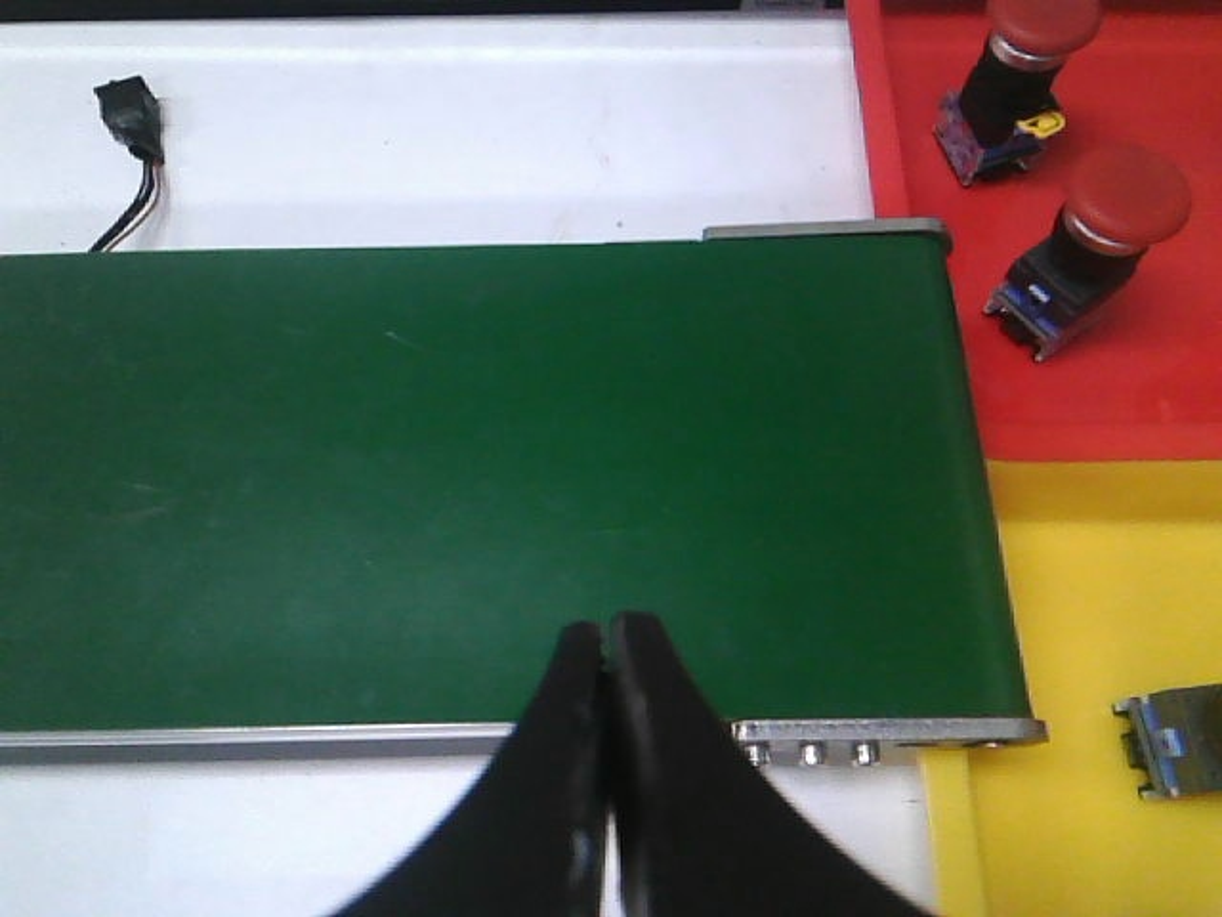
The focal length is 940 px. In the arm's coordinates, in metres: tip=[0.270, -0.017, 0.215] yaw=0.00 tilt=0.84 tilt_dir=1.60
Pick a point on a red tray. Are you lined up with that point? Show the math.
Red tray: at (1131, 390)
Where the gripper would land if it went straight down: (651, 811)
Offset right in the picture ≈ 0.184 m
Offset up in the picture ≈ 0.150 m
Picture right, in the arm's axes = (cos(yaw), sin(yaw)) = (cos(0.00), sin(0.00)) = (1.000, 0.000)
Picture up, in the arm's axes = (-sin(yaw), cos(yaw)) = (0.000, 1.000)
Move = offset right · picture right + offset up · picture up = 0.184 · (1.000, 0.000) + 0.150 · (0.000, 1.000) = (0.184, 0.150) m
New position = tip + move = (0.270, -0.017) + (0.184, 0.150) = (0.454, 0.133) m
Length of the move = √(0.184² + 0.150²) = 0.237 m
Lined up (within 0.02 m)? 0.237 ≥ 0.02, so no
